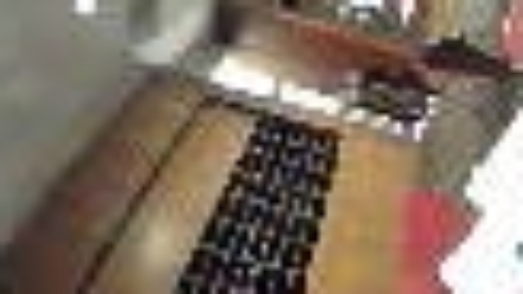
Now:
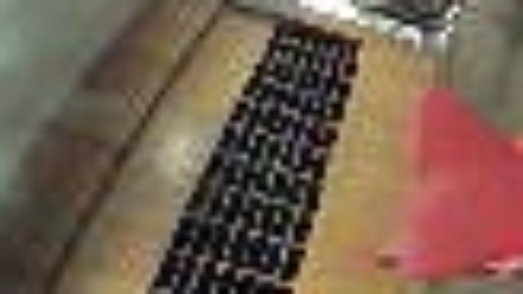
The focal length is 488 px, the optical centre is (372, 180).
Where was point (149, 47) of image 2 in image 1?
[133, 142]
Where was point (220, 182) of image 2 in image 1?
[202, 277]
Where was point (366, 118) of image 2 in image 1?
[349, 211]
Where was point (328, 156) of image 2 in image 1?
[311, 250]
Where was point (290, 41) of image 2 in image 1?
[271, 136]
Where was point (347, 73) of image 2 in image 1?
[328, 167]
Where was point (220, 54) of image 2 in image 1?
[202, 149]
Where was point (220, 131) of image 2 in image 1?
[202, 225]
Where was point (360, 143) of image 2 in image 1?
[343, 238]
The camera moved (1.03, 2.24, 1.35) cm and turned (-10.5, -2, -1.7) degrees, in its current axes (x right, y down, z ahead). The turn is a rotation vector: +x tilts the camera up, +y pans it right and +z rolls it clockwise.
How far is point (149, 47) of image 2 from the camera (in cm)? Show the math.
Match in image 1: (133, 142)
Lens distortion: too large to triangulate
Estimated depth ≈ 364.9 cm
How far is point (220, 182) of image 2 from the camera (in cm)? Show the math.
Match in image 1: (202, 277)
Lens distortion: too large to triangulate
Estimated depth ≈ 317.4 cm
